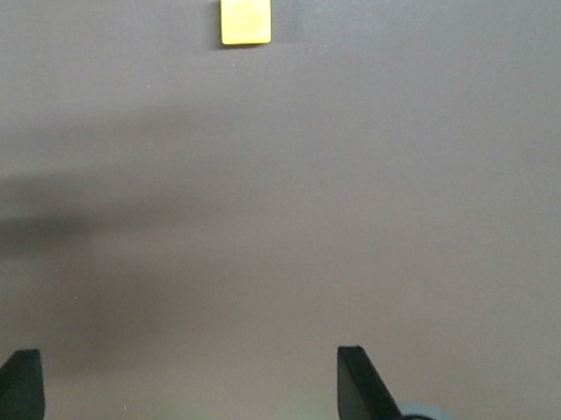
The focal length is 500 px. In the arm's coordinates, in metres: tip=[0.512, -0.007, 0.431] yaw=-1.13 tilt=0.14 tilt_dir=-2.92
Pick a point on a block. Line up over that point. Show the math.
Block: at (245, 17)
Spot straight below the gripper: (221, 131)
Gap right in the image ≈ 0.028 m
Gap up in the image ≈ 0.126 m
Image right, in the arm's axes = (cos(yaw), sin(yaw)) = (cos(-1.13), sin(-1.13)) = (0.427, -0.904)
Image up, in the arm's axes = (-sin(yaw), cos(yaw)) = (0.904, 0.427)
Move = gap right × image right + gap up × image up = 0.028 × (0.427, -0.904) + 0.126 × (0.904, 0.427) = (0.126, 0.028) m
Target = tip + move = (0.512, -0.007) + (0.126, 0.028) = (0.638, 0.021) m
Distance to move = √(0.126² + 0.028²) = 0.129 m
Lined up already (within 0.02 m)? 0.129 ≥ 0.02, so no
